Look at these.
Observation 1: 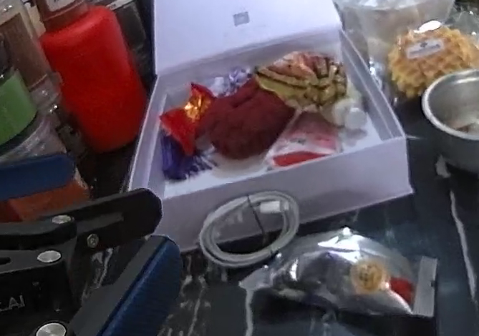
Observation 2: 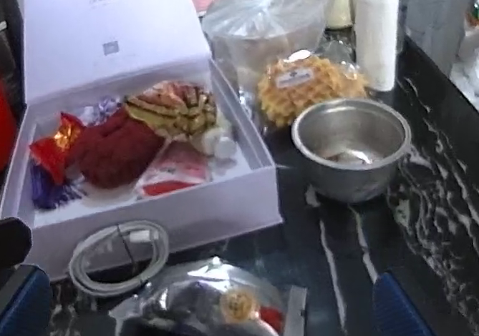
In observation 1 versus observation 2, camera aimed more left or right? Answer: left
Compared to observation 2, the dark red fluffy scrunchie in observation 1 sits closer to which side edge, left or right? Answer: right
